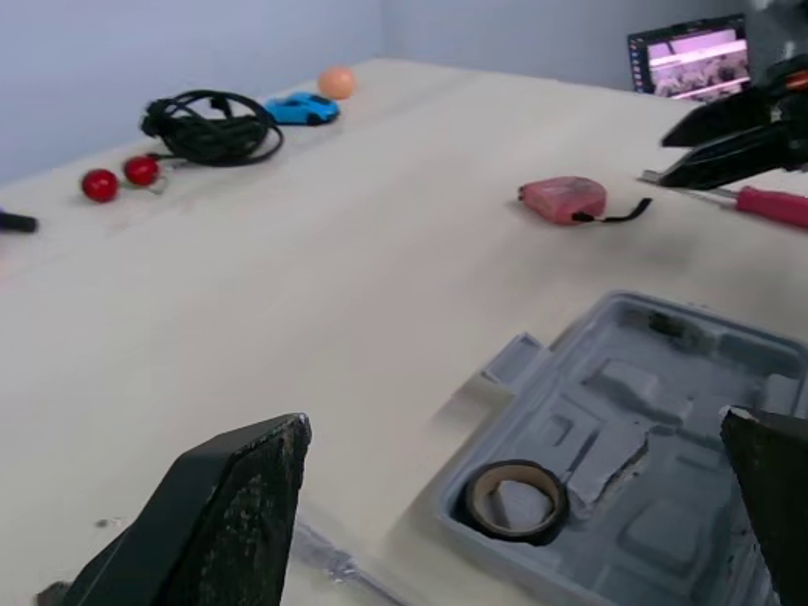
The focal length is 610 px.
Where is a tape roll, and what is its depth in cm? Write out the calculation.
Location: (484, 487)
Edge pixels: (464, 493), (568, 508)
Apparent size = sqrt((568 - 464)^2 + (508 - 493)^2) = 105 px
Actual size ≈ 4.3 cm
Depth = focal length * actual size / apparent size = 610 * 4.3 / 105 = 25.0 cm
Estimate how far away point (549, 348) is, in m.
0.353
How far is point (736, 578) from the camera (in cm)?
21.3
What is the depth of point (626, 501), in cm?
25.5
